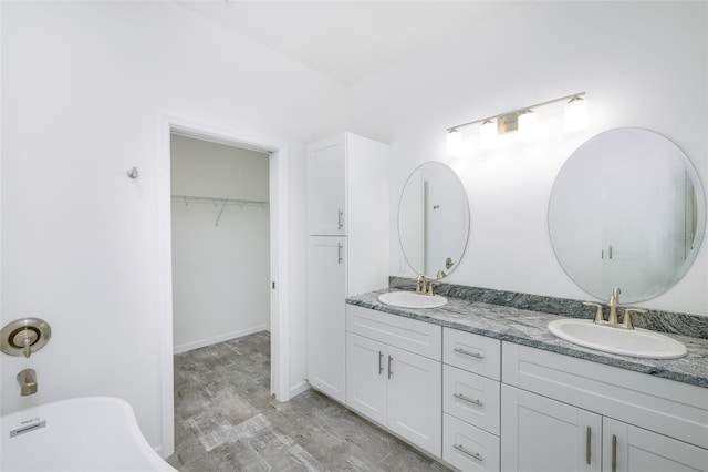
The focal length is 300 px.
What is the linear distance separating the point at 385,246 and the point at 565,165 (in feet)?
4.75

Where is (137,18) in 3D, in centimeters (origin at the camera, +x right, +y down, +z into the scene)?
(-130, -130, 180)

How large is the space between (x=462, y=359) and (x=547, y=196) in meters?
1.14

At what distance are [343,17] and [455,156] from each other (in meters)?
1.28

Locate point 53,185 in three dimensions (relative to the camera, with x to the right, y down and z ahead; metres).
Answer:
(-1.53, -0.26, 1.53)

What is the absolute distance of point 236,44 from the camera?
7.44 ft

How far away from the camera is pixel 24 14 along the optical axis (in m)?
1.46

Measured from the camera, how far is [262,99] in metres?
2.44

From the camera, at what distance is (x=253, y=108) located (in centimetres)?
238

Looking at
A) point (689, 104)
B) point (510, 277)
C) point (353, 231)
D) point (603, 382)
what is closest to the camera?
point (603, 382)

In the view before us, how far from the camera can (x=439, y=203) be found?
2.42 metres

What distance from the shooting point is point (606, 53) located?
5.54ft

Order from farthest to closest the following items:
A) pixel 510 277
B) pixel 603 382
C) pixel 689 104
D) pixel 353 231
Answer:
pixel 353 231, pixel 510 277, pixel 689 104, pixel 603 382

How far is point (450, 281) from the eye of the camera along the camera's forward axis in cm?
236

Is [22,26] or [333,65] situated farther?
[333,65]

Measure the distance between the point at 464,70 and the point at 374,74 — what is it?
92 centimetres

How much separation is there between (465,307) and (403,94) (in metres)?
1.86

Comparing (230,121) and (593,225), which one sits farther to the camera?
(230,121)

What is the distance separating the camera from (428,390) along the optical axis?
182 cm

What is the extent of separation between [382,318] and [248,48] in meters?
2.29

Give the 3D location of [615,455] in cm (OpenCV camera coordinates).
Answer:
(106, 89, 122)

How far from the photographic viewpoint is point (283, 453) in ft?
6.32
